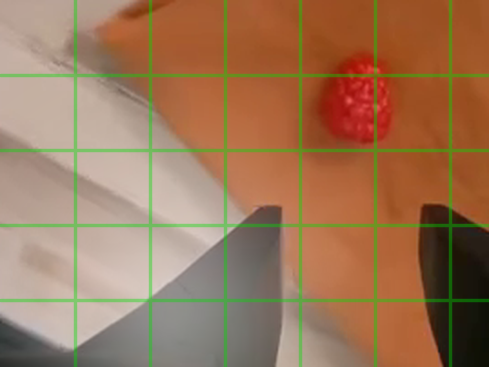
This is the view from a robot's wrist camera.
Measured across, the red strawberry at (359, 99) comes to 2.3 cm.
